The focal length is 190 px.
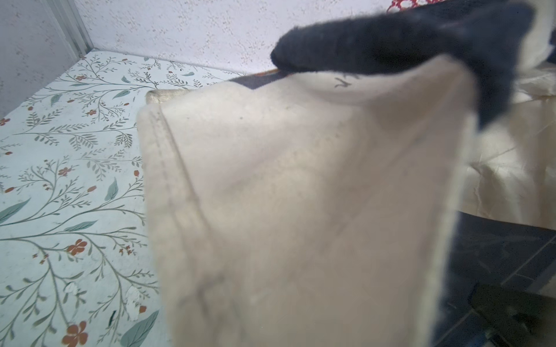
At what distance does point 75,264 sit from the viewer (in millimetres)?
190

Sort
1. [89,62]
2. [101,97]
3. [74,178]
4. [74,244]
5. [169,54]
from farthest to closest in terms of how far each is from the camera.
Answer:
[169,54], [89,62], [101,97], [74,178], [74,244]

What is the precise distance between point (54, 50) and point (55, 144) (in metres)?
0.279

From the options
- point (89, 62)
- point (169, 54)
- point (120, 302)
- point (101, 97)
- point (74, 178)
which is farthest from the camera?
point (169, 54)

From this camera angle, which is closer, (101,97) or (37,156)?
(37,156)

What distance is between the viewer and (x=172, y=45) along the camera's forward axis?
1.498 ft

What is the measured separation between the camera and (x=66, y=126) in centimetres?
28.9

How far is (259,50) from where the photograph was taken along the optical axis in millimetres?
458

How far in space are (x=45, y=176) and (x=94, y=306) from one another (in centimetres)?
17.3

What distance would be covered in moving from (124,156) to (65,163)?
0.067 metres

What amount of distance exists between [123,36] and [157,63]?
111 mm

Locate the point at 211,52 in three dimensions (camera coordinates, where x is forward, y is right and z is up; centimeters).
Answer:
(46.4, -12.5, 26.7)

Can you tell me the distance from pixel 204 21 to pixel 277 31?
0.160 metres

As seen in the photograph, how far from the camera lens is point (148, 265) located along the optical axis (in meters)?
0.198

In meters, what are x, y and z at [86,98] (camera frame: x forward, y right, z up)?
(0.329, -0.302, 0.116)

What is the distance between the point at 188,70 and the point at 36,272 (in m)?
0.389

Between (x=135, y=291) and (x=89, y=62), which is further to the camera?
(x=89, y=62)

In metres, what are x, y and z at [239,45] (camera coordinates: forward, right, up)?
(0.453, -0.057, 0.275)

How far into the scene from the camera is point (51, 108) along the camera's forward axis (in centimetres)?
30.6

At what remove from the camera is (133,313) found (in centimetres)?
17.4

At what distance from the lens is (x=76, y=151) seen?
26.6 cm

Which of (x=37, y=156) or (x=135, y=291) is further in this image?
(x=37, y=156)

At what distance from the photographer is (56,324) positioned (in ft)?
0.535
